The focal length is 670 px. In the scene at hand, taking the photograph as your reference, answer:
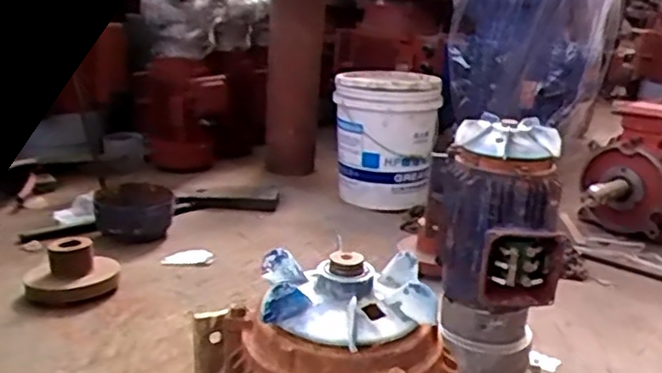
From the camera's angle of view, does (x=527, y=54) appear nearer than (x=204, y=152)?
Yes

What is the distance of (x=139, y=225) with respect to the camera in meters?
1.706

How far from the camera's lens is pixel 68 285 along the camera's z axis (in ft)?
4.314

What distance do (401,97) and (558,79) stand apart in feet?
2.048

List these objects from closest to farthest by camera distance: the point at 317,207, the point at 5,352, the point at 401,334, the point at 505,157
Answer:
1. the point at 401,334
2. the point at 505,157
3. the point at 5,352
4. the point at 317,207

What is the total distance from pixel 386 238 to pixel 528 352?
0.667m

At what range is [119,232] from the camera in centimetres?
167.3

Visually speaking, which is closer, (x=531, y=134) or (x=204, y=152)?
(x=531, y=134)

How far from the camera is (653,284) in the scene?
1.472 metres

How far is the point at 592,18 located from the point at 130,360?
6.011 ft

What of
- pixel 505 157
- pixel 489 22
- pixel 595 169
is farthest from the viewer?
pixel 489 22

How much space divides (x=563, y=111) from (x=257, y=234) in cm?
110.8

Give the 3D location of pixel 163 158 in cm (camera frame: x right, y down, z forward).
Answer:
(-65.1, -10.8, 261.0)

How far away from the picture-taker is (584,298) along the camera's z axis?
1394mm

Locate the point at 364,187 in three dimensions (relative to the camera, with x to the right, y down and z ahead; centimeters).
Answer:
(10.4, 0.4, 207.3)

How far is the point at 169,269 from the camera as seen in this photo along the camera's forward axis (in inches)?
59.62

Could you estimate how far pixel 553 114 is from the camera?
220.4 centimetres

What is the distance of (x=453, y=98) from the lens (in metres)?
2.541

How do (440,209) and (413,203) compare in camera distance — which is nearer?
(440,209)

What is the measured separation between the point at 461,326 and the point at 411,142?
3.498 feet

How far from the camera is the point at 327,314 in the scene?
1.452 feet

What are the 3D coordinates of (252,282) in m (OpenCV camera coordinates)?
(-0.170, 0.207, 1.446)

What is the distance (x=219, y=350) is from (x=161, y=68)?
2452mm
